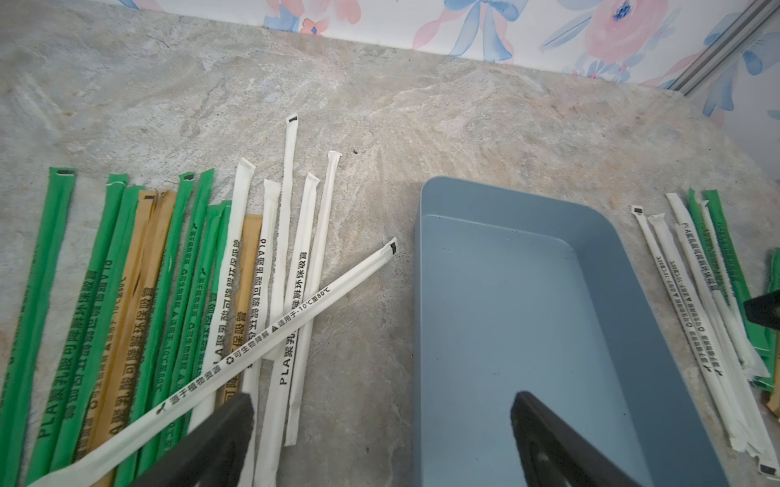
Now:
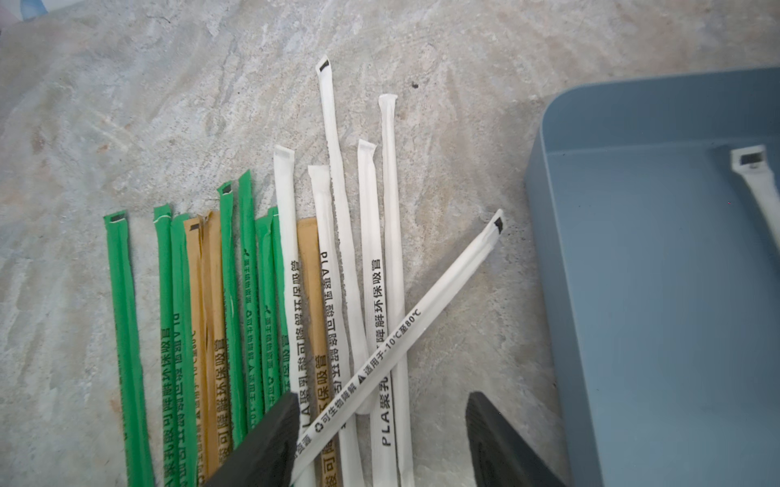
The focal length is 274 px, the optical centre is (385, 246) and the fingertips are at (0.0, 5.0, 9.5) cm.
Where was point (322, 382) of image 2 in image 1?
[239, 332]
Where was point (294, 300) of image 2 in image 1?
[230, 268]
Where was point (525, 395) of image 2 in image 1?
[392, 360]
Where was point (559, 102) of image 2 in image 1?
[433, 182]
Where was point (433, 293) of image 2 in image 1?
[341, 279]
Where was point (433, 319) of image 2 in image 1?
[338, 299]
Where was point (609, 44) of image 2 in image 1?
[473, 166]
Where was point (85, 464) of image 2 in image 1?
out of view
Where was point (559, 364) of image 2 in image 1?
[415, 341]
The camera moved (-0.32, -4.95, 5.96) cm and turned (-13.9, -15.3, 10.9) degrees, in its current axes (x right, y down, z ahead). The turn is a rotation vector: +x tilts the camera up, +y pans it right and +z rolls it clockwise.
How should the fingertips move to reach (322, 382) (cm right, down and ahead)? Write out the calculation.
Match in image 1: (239, 332)
Lens distortion: small
Corrected for the turn = (239, 332) rotated by (13.9, 15.3, -10.9) degrees = (338, 274)
Parallax in y = 274 - 382 = -108 px
Pixels from centre = 274 - 246 = 28 px
Depth = (focal length · move down - pixels from centre · move ahead) / parallax = (274 · (-4.95) - 28 · 5.96) / (-108) = (-1356.3 - 166.88) / (-108) = -1523.18 / (-108) = 14.1 cm
Right of the camera ≈ -3.3 cm
Down from the camera ≈ 6.6 cm
Offset = (right, down, depth) - fingertips = (-3.3, 6.6, 14.1) - (0.0, 5.0, 9.5) = (-3.3, 1.6, 4.6) cm
Between the fingers? no
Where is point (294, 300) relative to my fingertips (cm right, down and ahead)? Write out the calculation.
Match in image 1: (230, 268)
Lens distortion: small
Corrected for the turn = (230, 268) rotated by (13.9, 15.3, -10.9) degrees = (316, 222)
Parallax in y = 222 - 300 = -78 px
Pixels from centre = 222 - 246 = -24 px
Depth = (focal length · move down - pixels from centre · move ahead) / parallax = (274 · (-4.95) - (-24) · 5.96) / (-78) = (-1356.3 - (-143.04)) / (-78) = -1213.26 / (-78) = 15.6 cm
Right of the camera ≈ -5.2 cm
Down from the camera ≈ 2.9 cm
Offset = (right, down, depth) - fingertips = (-5.2, 2.9, 15.6) - (0.0, 5.0, 9.5) = (-5.2, -2.1, 6.1) cm
Between the fingers? no
